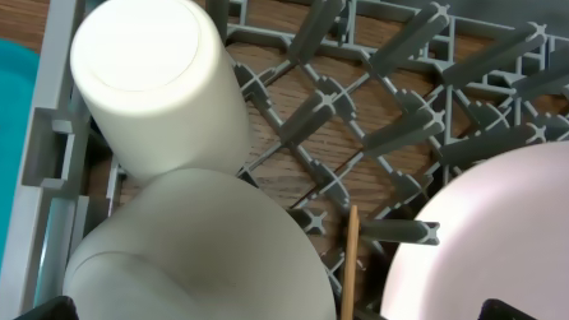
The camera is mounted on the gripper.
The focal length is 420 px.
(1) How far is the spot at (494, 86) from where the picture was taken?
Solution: 11.6 inches.
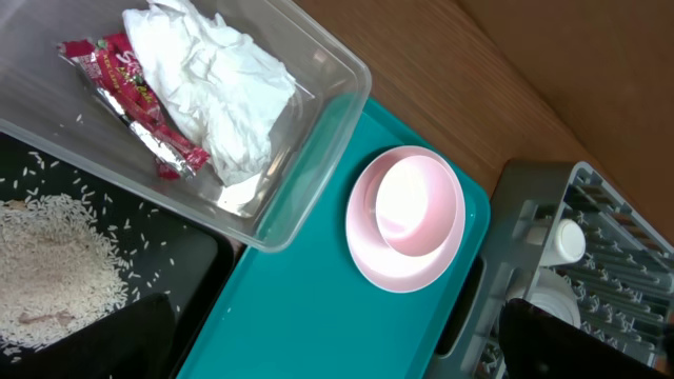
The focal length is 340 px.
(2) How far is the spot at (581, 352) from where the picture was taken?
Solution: 2.6 inches.
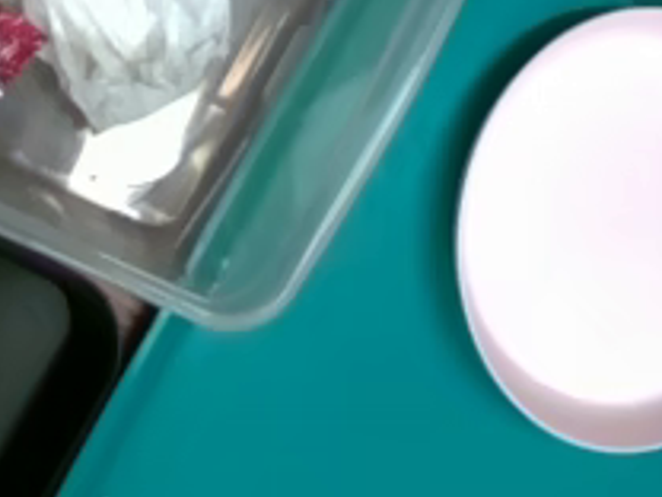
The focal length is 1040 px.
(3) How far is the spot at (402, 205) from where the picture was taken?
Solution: 16.0 inches.
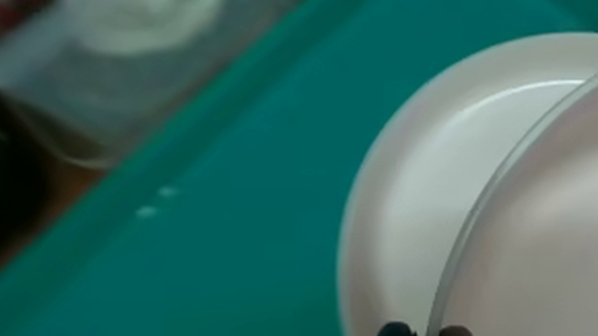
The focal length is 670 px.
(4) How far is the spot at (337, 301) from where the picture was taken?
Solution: 10.7 inches.
